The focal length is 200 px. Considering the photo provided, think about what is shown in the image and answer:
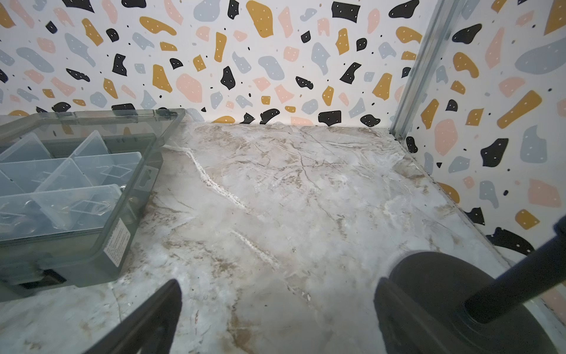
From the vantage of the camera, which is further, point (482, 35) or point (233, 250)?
point (482, 35)

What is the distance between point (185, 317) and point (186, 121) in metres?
0.431

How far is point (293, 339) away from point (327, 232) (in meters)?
0.109

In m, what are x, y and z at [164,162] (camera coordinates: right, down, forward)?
(-0.192, -0.022, 0.334)

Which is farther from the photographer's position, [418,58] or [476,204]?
[418,58]

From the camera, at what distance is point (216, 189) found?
0.945ft

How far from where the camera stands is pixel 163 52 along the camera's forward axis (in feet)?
1.367

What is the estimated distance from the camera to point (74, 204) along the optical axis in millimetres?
199

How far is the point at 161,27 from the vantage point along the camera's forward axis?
39.3 centimetres

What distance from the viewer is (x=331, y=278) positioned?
0.645 ft

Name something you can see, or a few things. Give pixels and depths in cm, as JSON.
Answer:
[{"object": "containers", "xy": [61, 178], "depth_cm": 21.9}]

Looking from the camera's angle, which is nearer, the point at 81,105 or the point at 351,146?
the point at 351,146

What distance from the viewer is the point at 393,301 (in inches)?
3.13

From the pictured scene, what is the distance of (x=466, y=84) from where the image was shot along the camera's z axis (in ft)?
1.096

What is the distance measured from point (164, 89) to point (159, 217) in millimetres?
335

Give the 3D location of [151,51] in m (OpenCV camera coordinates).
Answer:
(-0.267, -0.244, 0.416)

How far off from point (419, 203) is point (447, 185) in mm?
148

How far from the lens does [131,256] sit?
20.7 cm
